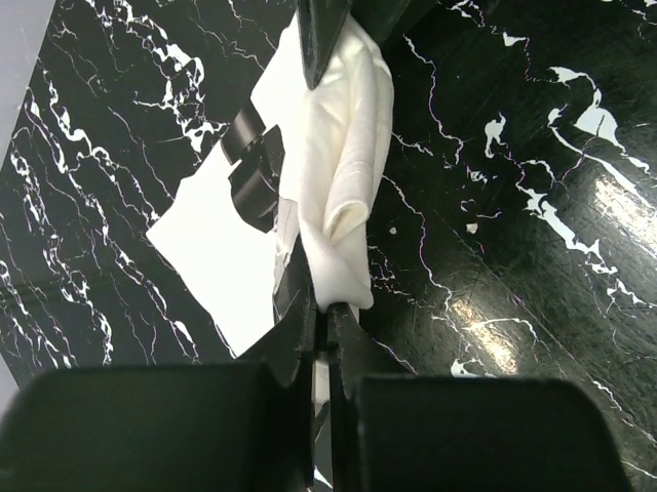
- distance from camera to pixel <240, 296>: 30.8 cm
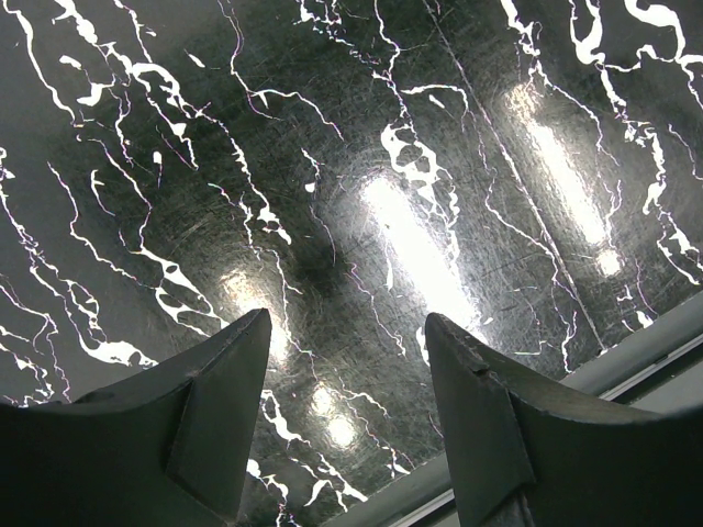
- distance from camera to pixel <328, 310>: 26.9 cm
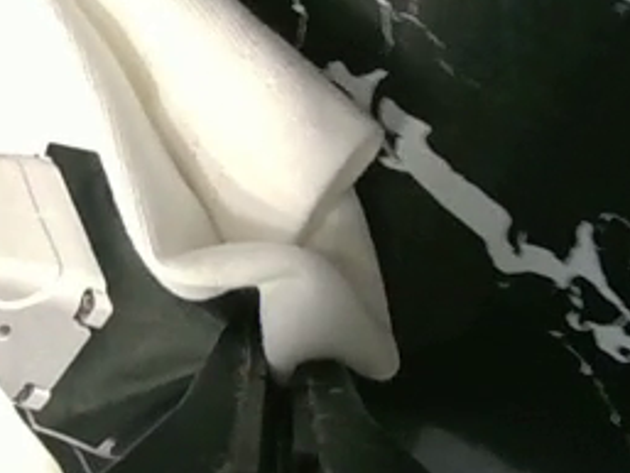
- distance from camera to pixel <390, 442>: 10.0 cm
